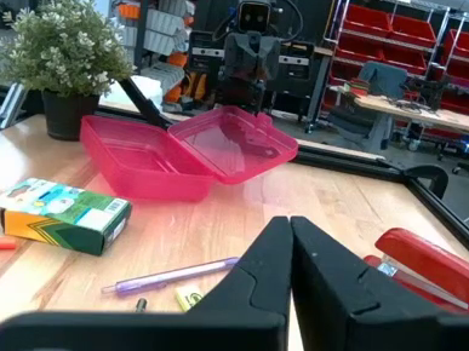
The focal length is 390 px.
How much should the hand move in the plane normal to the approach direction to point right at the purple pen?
9.3 cm left, 16.9 cm down.

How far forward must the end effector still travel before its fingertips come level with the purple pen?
19.8 cm.

